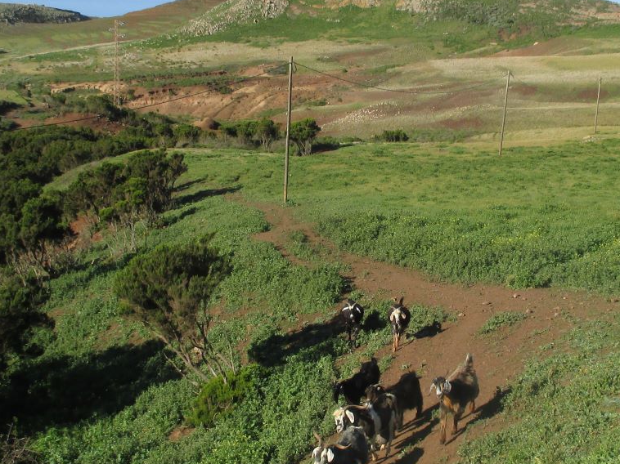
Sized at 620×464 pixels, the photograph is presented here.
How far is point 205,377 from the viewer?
58.1ft

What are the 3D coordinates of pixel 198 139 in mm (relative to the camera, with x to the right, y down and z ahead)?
(-8554, -7221, 60767)

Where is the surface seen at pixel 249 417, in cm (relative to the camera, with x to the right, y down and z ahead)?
(-118, 371, 1542)

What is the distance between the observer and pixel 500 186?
1364 inches

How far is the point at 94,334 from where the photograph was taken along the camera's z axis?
75.1ft

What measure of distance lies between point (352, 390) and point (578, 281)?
28.5ft

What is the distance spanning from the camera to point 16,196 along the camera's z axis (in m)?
37.1

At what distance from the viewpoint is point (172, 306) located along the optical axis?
18.6 metres

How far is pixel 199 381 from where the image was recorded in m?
17.6

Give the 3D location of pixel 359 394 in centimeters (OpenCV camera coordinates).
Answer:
(99, 320, 1489)

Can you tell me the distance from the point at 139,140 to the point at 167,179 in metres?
20.9

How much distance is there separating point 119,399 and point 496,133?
44.0m

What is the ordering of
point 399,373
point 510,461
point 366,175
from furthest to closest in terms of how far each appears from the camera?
point 366,175 > point 399,373 > point 510,461

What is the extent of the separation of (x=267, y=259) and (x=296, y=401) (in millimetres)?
9150

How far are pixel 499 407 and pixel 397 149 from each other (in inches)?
1476

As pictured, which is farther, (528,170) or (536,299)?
(528,170)

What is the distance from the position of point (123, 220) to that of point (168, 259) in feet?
51.4

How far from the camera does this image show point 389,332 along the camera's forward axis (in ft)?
61.0

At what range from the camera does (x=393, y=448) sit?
44.2 ft

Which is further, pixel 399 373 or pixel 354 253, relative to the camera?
pixel 354 253

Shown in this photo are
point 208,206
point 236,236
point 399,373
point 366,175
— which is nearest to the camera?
point 399,373

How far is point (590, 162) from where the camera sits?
39.8m
